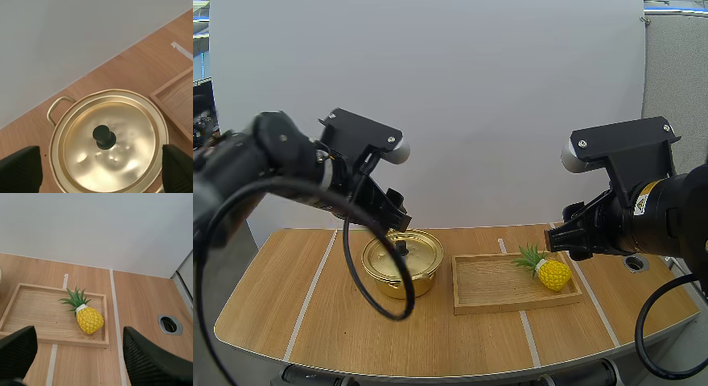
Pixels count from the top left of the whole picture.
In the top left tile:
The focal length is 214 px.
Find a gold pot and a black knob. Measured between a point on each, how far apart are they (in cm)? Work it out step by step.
Gold pot: pixel (109, 147), depth ≈ 28.4 cm
Black knob: pixel (104, 136), depth ≈ 27.2 cm
Offset in the image plane ≈ 1.7 cm
Depth offset = 28.4 - 27.2 = 1.2 cm
Total distance = √(offset in the image plane² + depth offset²) = √(1.7² + 1.2²) = 2.1 cm
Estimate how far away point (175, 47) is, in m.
0.460
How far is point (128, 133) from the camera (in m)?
0.295
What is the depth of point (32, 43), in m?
0.356
